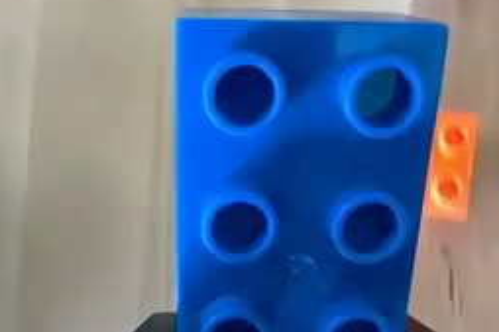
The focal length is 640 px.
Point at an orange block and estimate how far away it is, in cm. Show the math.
Position in the image: (448, 181)
Edges: (445, 218), (457, 113)
Size in pixels = √((457 − 445)² + (218 − 113)²) = 106 px
True size ≈ 3.3 cm
Distance from the camera = focal length × true size / size in pixels = 640 × 3.3 / 106 = 19.9 cm
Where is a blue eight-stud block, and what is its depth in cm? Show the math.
Position in the image: (305, 85)
Edges: (177, 237), (415, 237)
Size in pixels = 415 − 177 = 238 px
True size ≈ 3.0 cm
Distance from the camera = focal length × true size / size in pixels = 640 × 3.0 / 238 = 8.1 cm
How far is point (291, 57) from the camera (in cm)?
7.4
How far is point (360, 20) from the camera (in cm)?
7.3
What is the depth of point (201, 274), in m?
0.084
